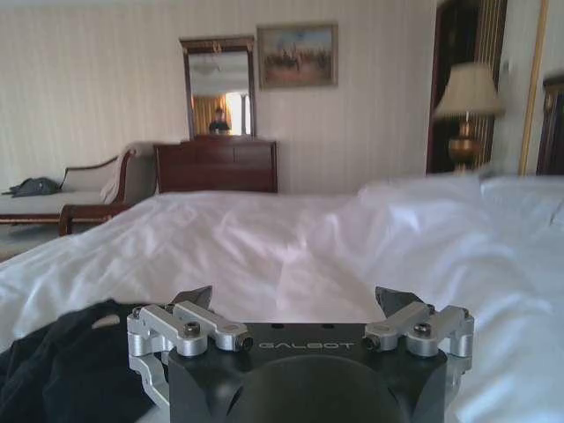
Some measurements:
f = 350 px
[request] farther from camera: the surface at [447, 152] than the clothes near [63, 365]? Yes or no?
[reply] Yes
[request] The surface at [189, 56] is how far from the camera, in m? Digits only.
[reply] 3.434
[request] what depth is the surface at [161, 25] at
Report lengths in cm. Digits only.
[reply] 342.4
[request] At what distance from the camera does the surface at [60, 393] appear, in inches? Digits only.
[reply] 13.4
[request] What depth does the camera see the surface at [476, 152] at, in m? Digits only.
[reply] 2.260
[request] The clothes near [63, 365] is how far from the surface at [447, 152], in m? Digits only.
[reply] 3.619
